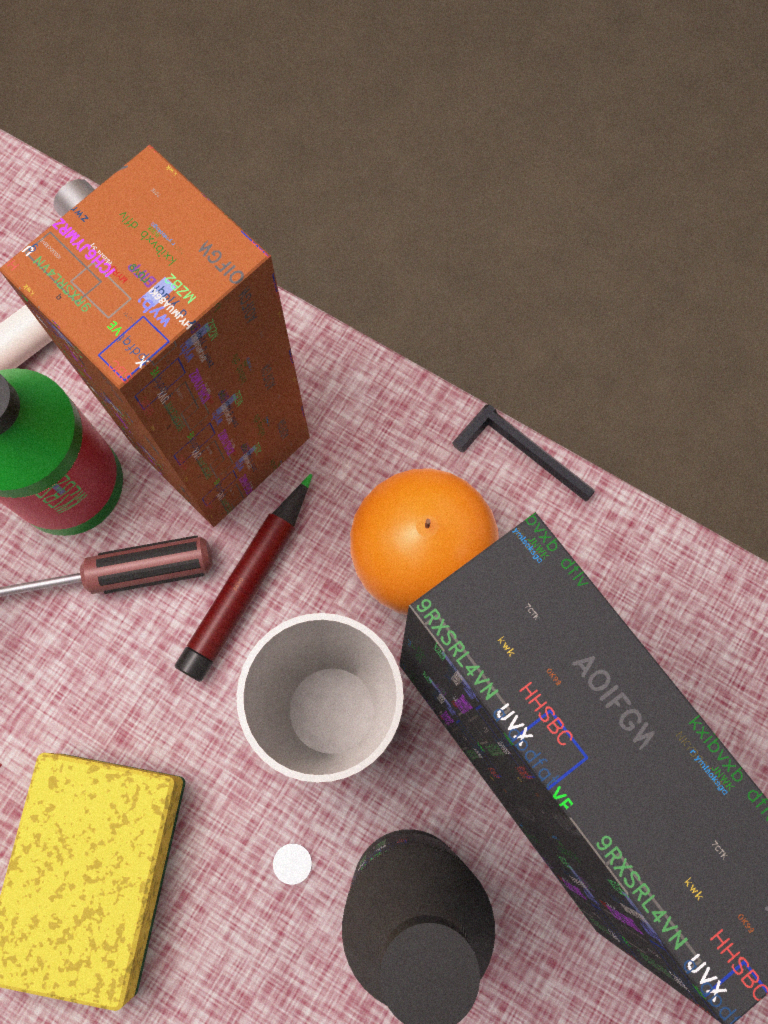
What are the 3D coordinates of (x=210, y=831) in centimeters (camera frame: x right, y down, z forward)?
(-9.3, 17.0, 52.4)

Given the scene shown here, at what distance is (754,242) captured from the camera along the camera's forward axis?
1400 mm

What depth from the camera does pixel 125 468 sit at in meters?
0.576

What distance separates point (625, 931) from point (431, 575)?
18.3 centimetres

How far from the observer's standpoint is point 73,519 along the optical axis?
21.28 inches

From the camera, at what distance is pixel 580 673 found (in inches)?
13.58

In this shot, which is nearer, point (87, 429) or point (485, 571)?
point (485, 571)

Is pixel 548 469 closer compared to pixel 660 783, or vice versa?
pixel 660 783

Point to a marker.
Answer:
[241, 586]

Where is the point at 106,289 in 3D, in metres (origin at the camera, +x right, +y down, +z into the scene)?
(-0.105, -0.084, 0.372)

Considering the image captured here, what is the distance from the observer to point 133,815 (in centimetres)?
49.4

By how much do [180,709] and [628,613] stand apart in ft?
0.839

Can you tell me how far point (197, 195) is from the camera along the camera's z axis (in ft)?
1.254

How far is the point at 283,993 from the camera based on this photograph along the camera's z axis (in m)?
0.503

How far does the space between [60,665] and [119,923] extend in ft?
0.467

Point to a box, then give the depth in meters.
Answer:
(171, 330), 0.367 meters

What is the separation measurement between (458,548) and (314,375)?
6.37 inches

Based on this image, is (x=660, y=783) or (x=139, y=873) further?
(x=139, y=873)

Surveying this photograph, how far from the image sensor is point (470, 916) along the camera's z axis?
1.174 feet
